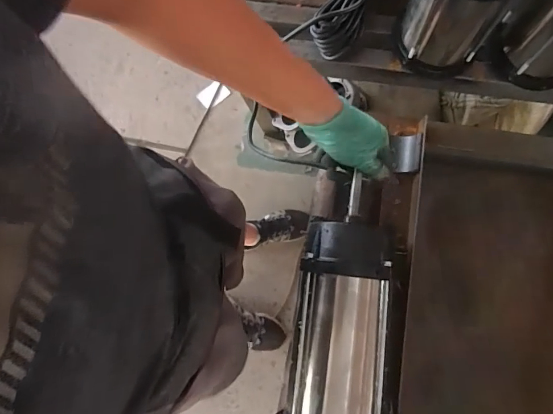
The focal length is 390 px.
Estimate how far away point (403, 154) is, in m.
0.589
